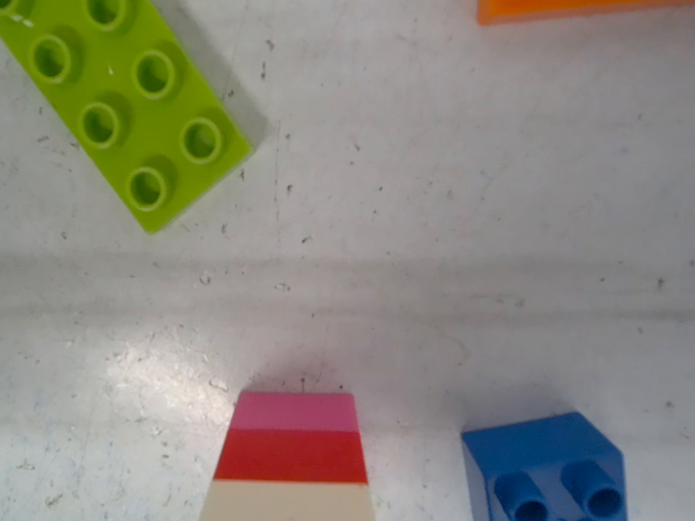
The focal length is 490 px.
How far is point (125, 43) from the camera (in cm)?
10.4
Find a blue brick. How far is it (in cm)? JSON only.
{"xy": [545, 470], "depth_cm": 11.0}
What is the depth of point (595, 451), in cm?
11.0
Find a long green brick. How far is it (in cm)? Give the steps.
Location: (76, 21)
Opposite edges: (51, 103), (163, 20)
Size in the image = sqrt((163 - 51)**2 + (103 - 20)**2) = 139 px
True size ~ 3.0 cm
Depth = focal length * true size / size in the image = 490 * 3.0 / 139 = 10.6 cm
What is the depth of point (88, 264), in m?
0.12
